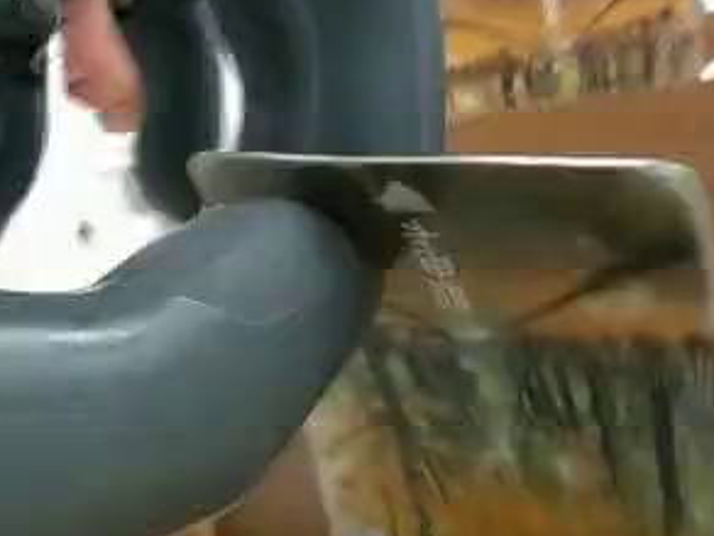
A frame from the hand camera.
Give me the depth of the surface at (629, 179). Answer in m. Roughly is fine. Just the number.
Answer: 0.09
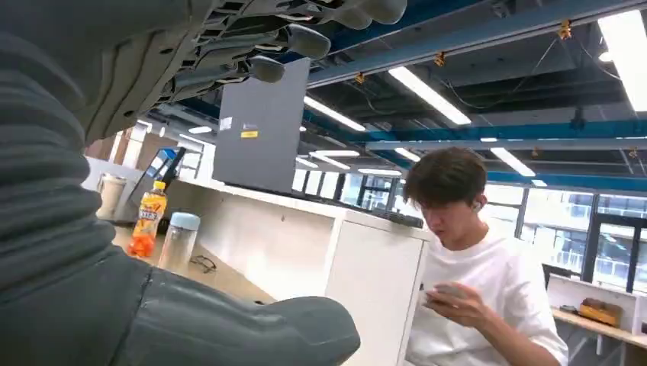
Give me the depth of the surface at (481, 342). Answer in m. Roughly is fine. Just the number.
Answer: 0.74
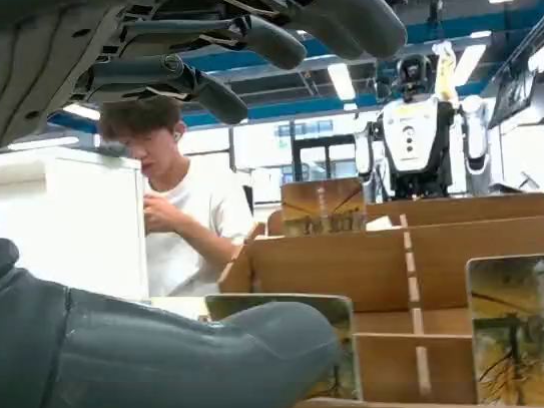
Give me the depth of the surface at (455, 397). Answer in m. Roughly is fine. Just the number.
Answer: 0.17
